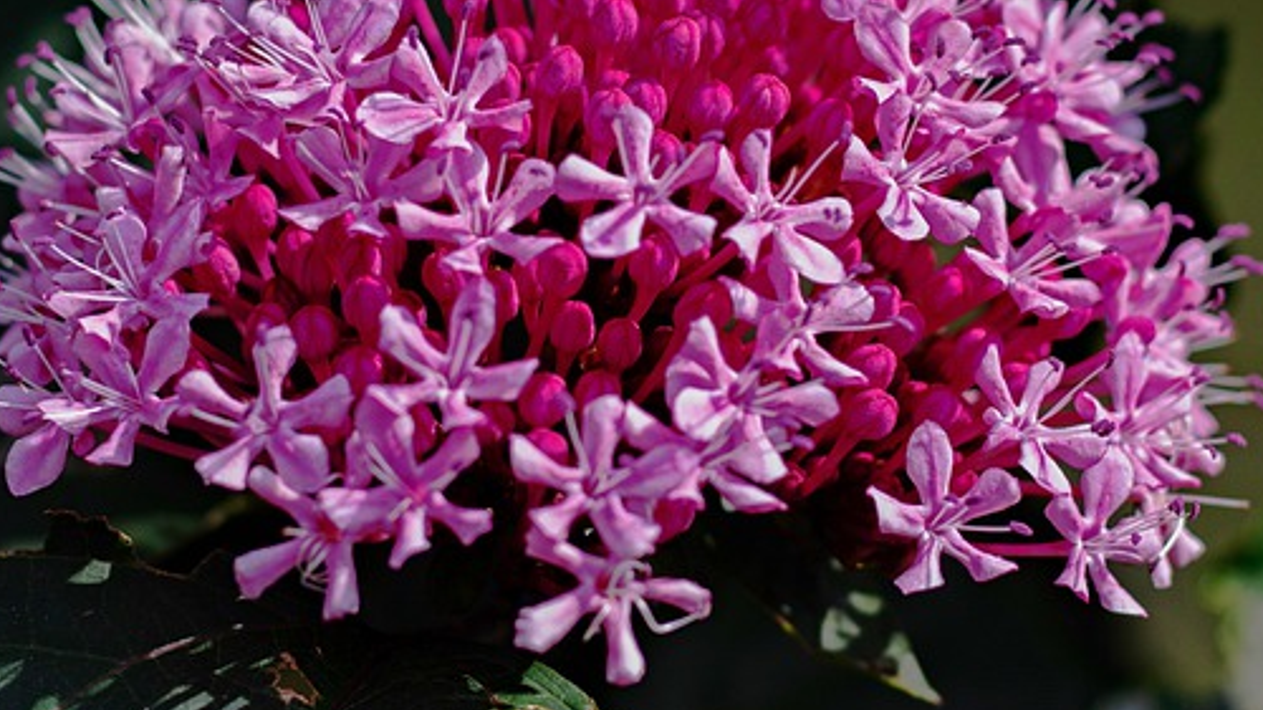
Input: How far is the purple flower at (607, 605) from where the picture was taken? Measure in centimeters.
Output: The camera is separated from the purple flower at (607, 605) by 25.9 cm.
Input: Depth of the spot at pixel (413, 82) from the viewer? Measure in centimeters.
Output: Relative to the camera, the spot at pixel (413, 82) sits at a depth of 27.3 cm.
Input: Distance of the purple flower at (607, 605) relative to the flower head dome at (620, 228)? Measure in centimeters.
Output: The flower head dome at (620, 228) and the purple flower at (607, 605) sit about 3.6 cm from each other.
